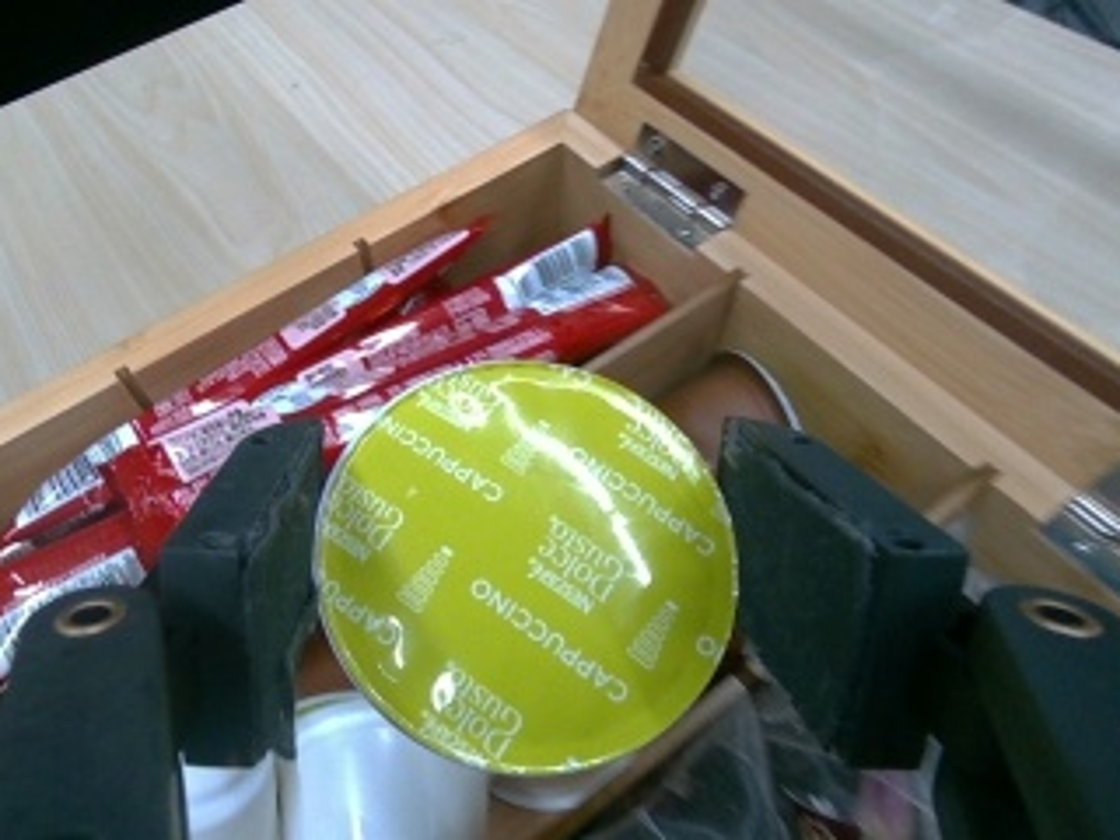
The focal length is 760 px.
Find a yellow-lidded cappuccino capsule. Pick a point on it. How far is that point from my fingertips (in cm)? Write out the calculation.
Where the fingertips would meet: pixel (513, 463), depth ≈ 11.2 cm
Yellow-lidded cappuccino capsule: pixel (526, 565), depth ≈ 8.4 cm
Ahead = object depth − fingertip depth = 8.4 − 11.2 = -2.8 cm
Right of the fingertips ≈ -0.1 cm
Down from the fingertips ≈ 1.0 cm
Total distance = √(ahead² + right² + down²) = √((-2.8)² + (-0.1)² + 1.0²) = 3.0 cm
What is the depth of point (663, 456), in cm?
8.7
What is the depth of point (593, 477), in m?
0.086
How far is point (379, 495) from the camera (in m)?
0.087
